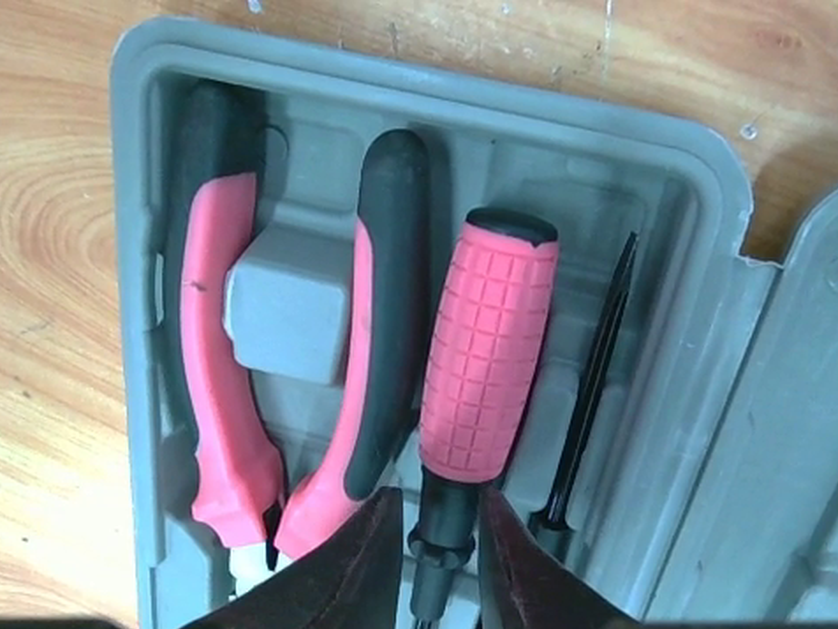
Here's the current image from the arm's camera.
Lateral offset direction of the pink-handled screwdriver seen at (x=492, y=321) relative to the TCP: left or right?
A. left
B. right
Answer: B. right
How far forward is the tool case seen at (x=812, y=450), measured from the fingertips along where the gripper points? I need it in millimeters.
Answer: 11 millimeters.
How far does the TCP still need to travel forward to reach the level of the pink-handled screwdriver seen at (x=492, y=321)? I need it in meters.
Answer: 0.019 meters.
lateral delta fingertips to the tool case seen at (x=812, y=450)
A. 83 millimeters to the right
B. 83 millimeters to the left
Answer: A. 83 millimeters to the right
